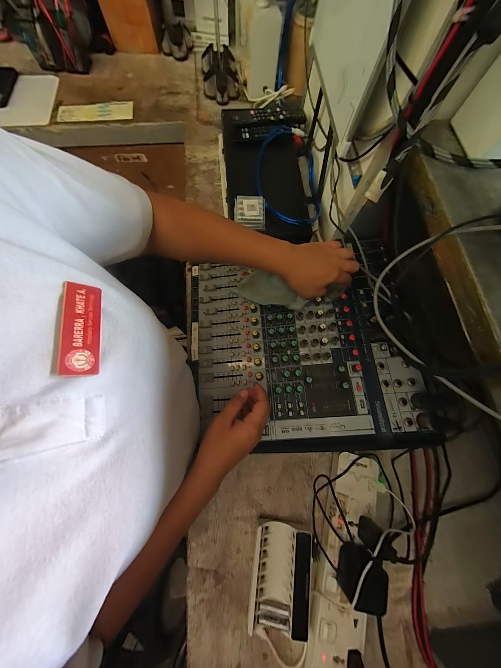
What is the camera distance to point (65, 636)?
125mm

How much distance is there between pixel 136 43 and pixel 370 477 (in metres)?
1.320

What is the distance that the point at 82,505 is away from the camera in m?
0.130

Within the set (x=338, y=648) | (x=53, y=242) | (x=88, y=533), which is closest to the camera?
(x=88, y=533)

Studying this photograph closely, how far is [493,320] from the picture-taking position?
0.199 meters

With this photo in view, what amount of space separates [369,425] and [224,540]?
29.4 cm

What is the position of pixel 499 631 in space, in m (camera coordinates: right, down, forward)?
(0.355, 0.424, 0.302)

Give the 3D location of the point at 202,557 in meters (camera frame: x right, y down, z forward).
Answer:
(-0.074, 0.348, 0.331)

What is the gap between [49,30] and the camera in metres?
0.594

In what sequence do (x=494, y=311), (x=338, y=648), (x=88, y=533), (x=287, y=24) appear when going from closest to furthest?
1. (x=88, y=533)
2. (x=494, y=311)
3. (x=338, y=648)
4. (x=287, y=24)

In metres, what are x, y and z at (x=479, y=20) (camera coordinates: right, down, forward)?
(0.196, -0.269, 0.182)

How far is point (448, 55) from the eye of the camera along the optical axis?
0.202 meters

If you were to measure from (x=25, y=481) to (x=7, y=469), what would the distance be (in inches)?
0.44

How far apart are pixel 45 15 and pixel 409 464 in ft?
4.576

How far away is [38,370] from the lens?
0.418ft

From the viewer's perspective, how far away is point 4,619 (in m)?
0.101

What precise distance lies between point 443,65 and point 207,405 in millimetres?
483

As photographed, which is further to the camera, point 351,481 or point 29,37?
point 29,37

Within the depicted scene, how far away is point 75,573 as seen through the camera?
124 mm

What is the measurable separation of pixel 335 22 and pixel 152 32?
21.44 inches

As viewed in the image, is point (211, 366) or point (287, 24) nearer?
point (211, 366)

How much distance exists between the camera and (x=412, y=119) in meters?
0.246

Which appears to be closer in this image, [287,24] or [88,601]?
[88,601]
